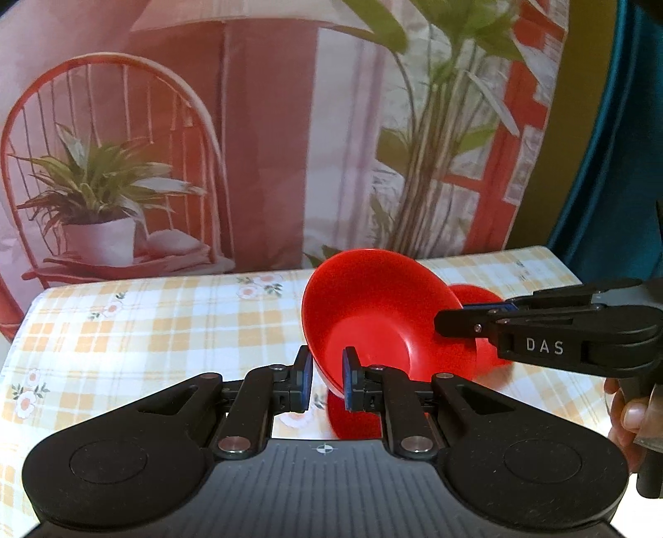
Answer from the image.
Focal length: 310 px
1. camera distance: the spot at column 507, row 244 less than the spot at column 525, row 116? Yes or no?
no
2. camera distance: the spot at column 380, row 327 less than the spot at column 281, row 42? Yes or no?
yes
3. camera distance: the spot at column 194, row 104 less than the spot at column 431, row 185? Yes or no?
yes
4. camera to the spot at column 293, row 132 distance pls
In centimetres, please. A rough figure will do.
37 cm
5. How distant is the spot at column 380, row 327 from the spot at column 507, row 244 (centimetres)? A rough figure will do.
50 cm
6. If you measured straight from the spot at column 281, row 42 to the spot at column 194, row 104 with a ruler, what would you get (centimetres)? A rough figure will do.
13 cm
